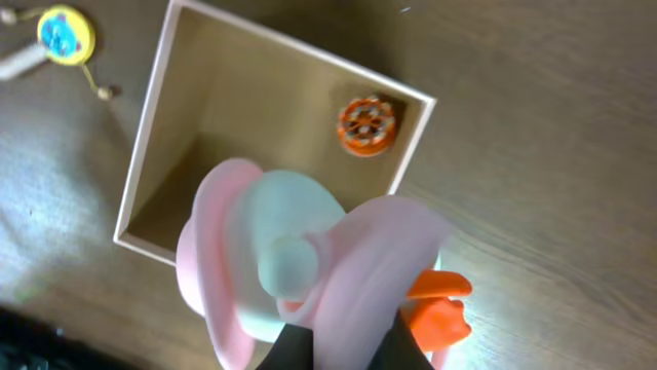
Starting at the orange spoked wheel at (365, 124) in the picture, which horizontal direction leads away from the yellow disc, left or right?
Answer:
Right.
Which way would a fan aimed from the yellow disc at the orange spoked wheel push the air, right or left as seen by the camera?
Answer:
Right.
